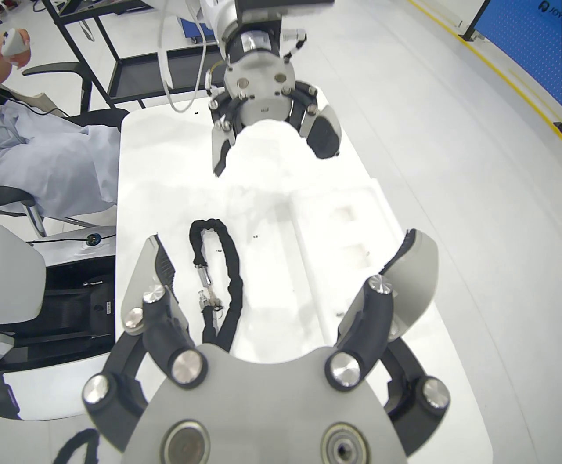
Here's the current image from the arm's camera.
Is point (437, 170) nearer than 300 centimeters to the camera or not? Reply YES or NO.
YES

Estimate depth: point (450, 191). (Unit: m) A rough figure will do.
I'd estimate 1.22 meters.

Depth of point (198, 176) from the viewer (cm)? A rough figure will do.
The camera is 50 centimeters from point (198, 176).

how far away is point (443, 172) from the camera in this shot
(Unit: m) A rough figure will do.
It's roughly 1.28 meters from the lens.

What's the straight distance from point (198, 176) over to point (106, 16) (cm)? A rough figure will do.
roughly 319 centimeters

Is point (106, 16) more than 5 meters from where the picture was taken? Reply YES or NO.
NO

